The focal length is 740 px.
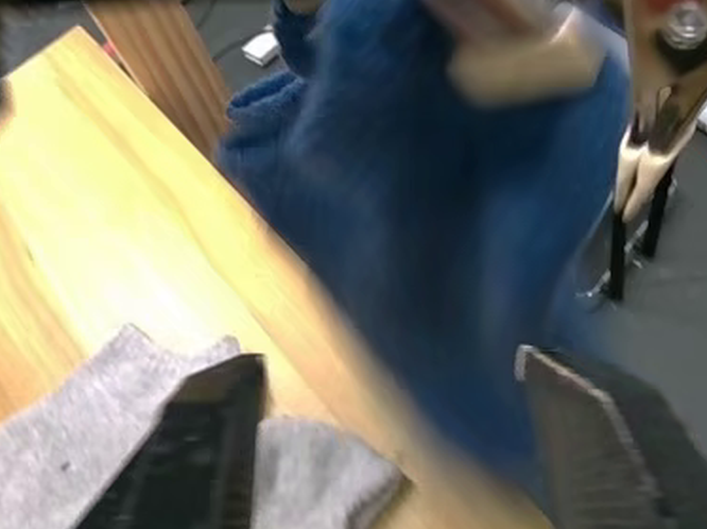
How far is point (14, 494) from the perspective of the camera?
296 mm

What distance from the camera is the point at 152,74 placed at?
1.397 ft

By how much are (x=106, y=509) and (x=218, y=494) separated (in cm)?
1.0

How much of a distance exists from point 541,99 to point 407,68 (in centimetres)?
2.4

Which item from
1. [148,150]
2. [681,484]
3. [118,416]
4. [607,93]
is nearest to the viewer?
[681,484]

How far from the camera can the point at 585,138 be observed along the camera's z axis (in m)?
0.133

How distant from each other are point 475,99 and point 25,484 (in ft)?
0.844

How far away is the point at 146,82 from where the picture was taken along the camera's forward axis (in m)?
0.427

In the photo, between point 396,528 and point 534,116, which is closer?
point 534,116

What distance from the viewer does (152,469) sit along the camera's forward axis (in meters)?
0.071

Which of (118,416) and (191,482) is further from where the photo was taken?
(118,416)

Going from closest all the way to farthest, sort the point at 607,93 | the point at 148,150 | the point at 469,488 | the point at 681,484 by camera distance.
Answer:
the point at 681,484, the point at 607,93, the point at 469,488, the point at 148,150

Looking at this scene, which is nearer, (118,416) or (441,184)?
(441,184)

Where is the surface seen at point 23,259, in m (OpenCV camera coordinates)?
(-0.170, -0.002, 0.377)

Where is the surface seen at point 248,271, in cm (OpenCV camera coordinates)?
(-4.7, 0.3, 33.1)

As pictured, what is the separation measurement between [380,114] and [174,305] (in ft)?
0.728

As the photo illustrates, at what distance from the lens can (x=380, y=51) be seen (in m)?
0.124

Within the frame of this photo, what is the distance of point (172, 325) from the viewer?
32.4 centimetres

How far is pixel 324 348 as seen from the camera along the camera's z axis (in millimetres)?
297

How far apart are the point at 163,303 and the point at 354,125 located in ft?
0.731

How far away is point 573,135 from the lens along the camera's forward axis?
0.133 metres

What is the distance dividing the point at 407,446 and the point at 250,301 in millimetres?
99

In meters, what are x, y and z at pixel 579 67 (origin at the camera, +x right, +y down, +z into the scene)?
(0.037, -0.032, 0.124)
